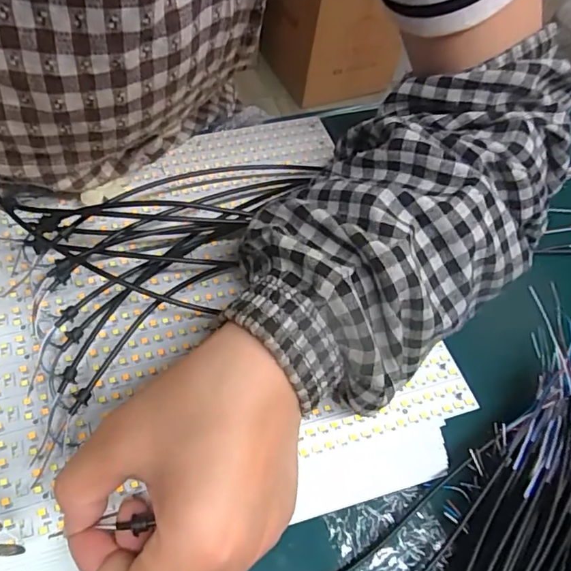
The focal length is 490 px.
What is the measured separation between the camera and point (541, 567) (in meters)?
0.218

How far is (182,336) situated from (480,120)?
0.188 metres

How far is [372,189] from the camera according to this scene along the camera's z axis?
0.744ft

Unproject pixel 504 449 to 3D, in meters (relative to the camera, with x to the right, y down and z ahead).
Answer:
(0.112, 0.087, 0.254)

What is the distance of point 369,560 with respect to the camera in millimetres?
225

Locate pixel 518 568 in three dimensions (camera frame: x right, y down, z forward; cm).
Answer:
(10.4, 12.9, 21.7)

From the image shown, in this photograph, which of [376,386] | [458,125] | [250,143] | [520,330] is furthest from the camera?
[250,143]

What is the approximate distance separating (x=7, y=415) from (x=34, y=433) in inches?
0.68

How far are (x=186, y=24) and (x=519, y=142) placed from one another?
0.167 metres

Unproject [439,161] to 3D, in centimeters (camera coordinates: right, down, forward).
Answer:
(6.9, -5.5, 24.0)

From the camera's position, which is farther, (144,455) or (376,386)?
(376,386)

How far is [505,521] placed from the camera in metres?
0.227

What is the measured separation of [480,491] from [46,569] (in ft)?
0.689

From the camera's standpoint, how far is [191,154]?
33.8cm

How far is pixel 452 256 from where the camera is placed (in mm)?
229

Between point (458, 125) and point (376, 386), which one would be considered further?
point (458, 125)

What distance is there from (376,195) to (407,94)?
83 mm

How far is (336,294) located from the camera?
19.5cm

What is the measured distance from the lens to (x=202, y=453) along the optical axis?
0.167 metres

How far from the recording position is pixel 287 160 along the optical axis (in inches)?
13.76

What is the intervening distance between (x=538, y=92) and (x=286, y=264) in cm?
16.3

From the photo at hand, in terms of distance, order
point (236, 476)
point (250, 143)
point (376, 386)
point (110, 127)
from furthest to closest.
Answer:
1. point (250, 143)
2. point (110, 127)
3. point (376, 386)
4. point (236, 476)

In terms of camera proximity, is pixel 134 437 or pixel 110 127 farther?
pixel 110 127
